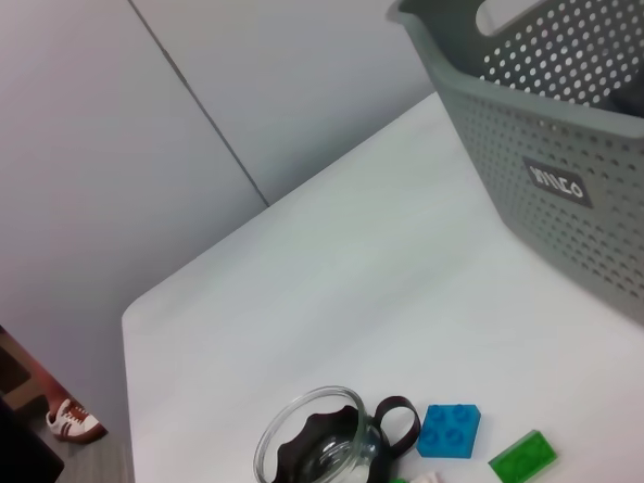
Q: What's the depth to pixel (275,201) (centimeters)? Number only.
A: 89.0
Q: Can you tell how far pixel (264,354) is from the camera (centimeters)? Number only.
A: 57.2
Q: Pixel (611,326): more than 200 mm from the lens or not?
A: Yes
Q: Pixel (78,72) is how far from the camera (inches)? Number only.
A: 29.9
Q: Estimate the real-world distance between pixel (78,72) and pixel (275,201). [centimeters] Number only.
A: 28.5
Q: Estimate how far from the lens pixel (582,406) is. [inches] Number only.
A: 14.2
